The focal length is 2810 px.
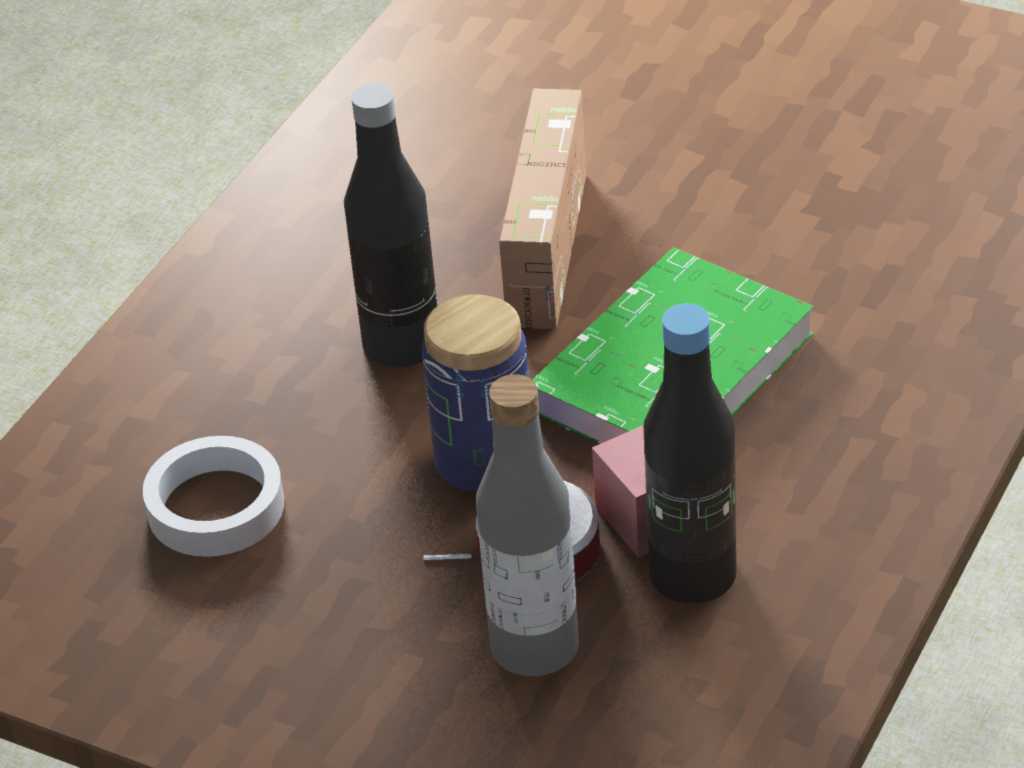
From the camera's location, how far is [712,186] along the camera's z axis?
2248 mm

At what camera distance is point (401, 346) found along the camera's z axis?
82.52 inches

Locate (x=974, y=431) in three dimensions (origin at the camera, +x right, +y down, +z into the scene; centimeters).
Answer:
(33.3, 3.4, 202.0)

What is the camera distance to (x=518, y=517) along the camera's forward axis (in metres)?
1.776

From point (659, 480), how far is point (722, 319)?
27.2 cm

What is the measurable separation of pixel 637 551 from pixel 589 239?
350mm

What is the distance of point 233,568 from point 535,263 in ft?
1.080

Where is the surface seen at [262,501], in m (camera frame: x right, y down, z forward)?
(-0.176, 0.083, 1.978)

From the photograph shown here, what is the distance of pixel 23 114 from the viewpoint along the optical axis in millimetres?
3617

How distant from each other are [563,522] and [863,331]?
0.409 meters

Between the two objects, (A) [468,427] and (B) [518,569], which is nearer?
(B) [518,569]

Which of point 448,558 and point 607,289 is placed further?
point 607,289

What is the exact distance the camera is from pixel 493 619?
185.4 cm

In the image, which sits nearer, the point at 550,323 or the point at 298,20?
the point at 550,323

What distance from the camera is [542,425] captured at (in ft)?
6.735

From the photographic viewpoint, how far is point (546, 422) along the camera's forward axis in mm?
2055

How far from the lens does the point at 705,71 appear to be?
7.753ft

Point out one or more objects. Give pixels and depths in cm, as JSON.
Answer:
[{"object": "jar", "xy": [464, 378], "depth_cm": 192.6}]
